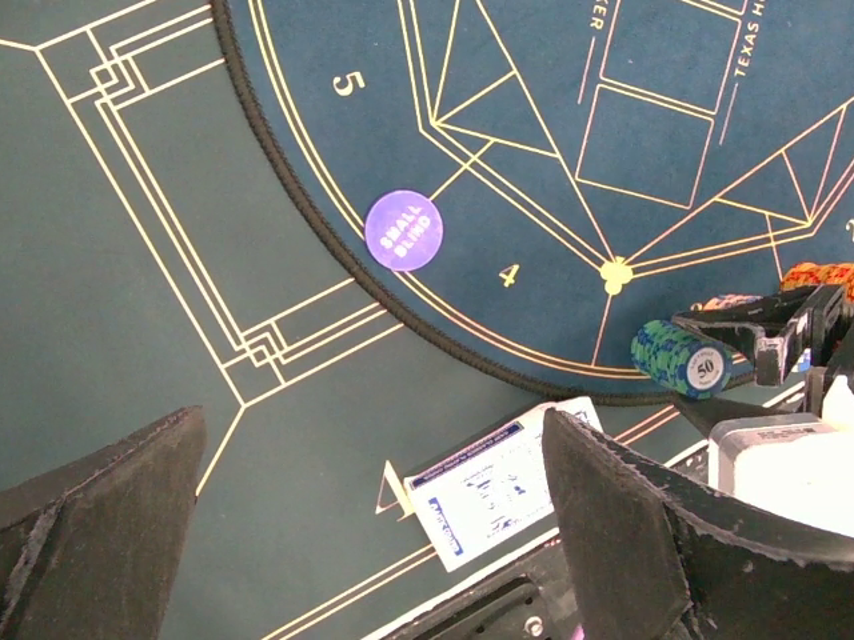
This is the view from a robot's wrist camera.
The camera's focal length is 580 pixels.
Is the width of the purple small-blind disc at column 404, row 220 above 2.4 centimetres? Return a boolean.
True
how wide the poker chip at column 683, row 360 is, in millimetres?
37 millimetres.
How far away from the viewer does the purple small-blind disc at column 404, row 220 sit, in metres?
0.339 metres.
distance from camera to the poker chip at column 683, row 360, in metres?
0.348 metres.
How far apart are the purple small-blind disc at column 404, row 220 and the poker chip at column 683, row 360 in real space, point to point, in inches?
7.5 inches.
